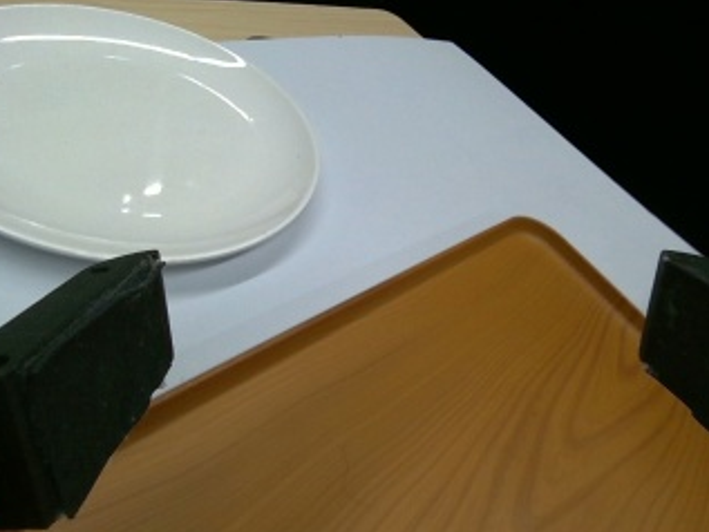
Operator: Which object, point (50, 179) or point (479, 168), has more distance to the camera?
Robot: point (479, 168)
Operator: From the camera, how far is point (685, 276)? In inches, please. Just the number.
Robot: 3.1
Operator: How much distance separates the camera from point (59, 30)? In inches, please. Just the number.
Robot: 11.2
